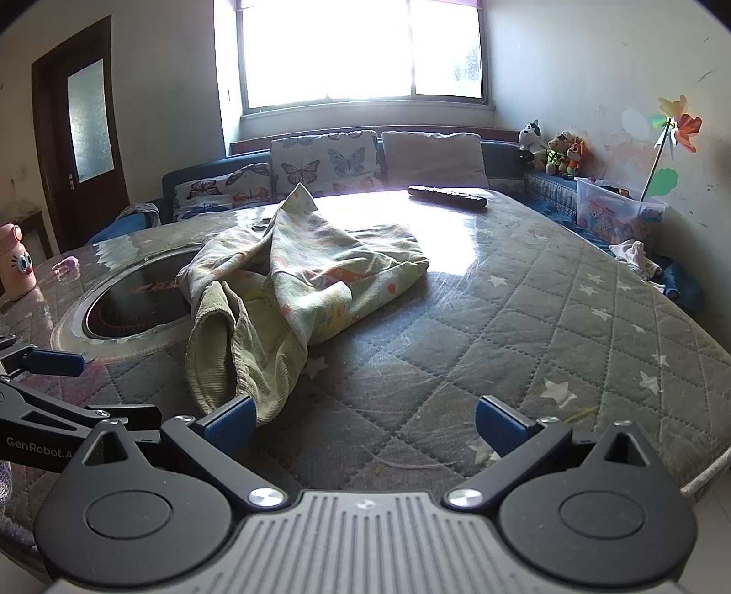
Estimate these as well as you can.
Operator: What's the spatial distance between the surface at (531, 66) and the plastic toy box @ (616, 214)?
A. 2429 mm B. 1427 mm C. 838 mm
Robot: B. 1427 mm
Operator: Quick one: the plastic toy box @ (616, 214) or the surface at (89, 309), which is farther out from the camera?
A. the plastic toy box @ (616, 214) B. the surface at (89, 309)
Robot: A. the plastic toy box @ (616, 214)
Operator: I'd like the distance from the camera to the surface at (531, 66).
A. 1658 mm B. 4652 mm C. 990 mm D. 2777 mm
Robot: A. 1658 mm
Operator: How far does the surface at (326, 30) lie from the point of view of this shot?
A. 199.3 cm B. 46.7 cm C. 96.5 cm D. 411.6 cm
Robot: A. 199.3 cm
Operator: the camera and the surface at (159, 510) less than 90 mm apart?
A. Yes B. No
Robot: A. Yes
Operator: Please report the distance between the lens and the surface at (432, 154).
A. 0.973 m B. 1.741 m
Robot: B. 1.741 m
